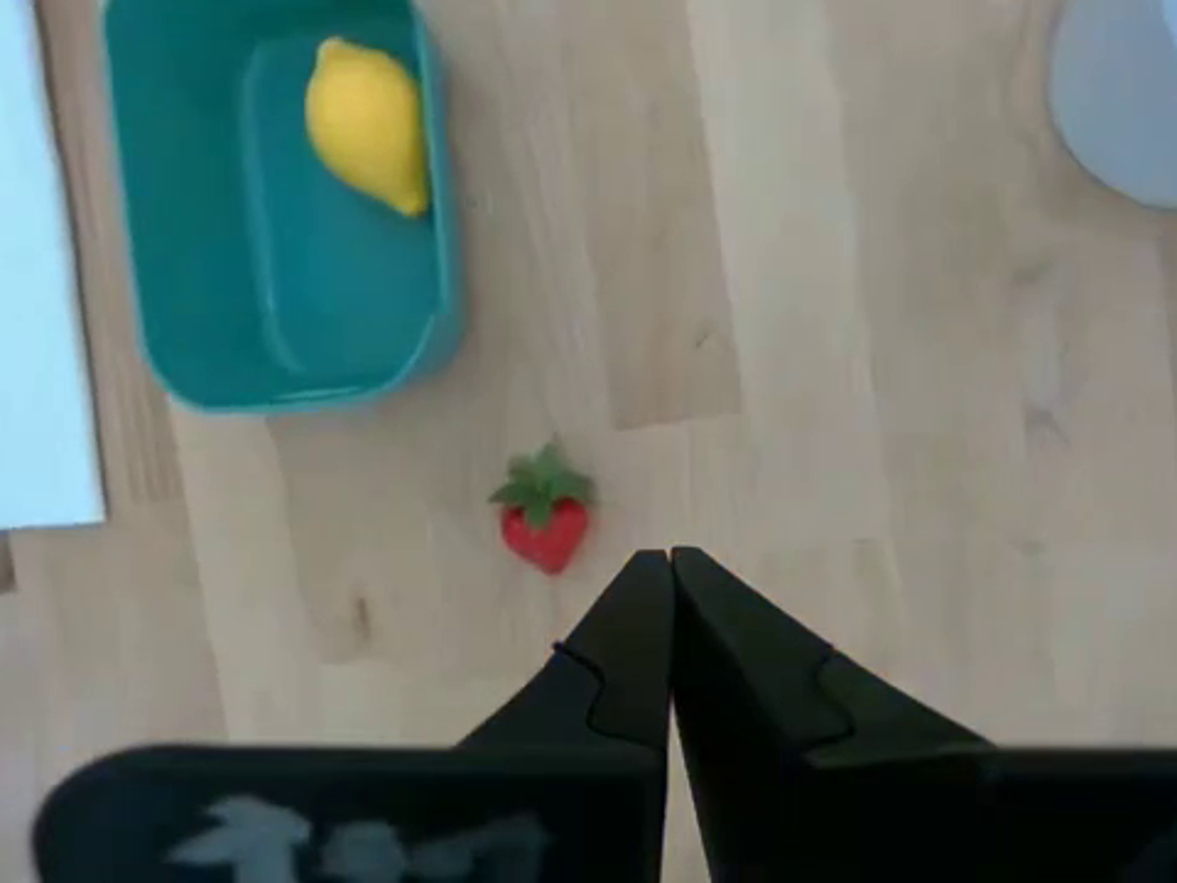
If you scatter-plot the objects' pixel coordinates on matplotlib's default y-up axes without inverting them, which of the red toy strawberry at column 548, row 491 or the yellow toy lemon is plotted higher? The red toy strawberry
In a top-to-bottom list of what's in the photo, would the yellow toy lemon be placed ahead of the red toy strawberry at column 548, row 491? Yes
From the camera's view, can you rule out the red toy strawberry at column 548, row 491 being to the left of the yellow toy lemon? Yes
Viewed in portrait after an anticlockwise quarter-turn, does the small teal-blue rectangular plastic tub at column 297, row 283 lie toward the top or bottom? Bottom
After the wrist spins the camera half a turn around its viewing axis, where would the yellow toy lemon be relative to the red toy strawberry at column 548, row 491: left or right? Right
